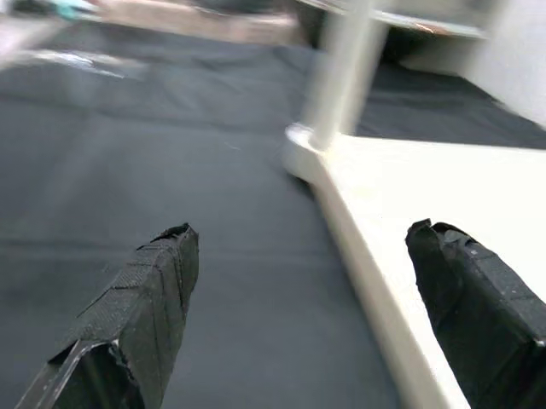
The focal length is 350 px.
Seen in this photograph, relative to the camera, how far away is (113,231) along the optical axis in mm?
251

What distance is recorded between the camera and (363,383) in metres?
0.20

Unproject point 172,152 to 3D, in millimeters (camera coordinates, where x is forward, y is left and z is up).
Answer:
(345, 97, 46)

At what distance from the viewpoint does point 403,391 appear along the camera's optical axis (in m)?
0.20

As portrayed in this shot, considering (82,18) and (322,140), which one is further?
(82,18)

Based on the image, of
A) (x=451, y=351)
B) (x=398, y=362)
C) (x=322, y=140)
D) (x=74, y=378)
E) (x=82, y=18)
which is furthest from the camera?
(x=82, y=18)

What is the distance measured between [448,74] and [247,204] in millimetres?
733

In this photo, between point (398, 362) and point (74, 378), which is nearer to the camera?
point (74, 378)

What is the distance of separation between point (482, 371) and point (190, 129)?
14.37 inches

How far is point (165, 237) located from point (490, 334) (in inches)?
3.03

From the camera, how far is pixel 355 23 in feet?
0.82

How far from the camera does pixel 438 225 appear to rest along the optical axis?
0.09m

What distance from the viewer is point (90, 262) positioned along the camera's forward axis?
22.7 centimetres

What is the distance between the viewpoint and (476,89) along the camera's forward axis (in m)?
0.77

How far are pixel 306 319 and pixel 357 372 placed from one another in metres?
0.04

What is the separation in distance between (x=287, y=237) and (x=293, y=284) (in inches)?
1.82

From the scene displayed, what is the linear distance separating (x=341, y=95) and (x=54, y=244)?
0.786 feet

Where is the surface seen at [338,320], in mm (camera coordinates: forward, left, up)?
(230, -45, -81)

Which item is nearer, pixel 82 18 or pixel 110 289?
pixel 110 289

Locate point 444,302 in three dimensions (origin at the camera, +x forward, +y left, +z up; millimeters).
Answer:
(84, -42, -25)

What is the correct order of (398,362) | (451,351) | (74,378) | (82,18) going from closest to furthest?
(74,378) → (451,351) → (398,362) → (82,18)

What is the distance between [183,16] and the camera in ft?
2.98

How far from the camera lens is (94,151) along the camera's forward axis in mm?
324
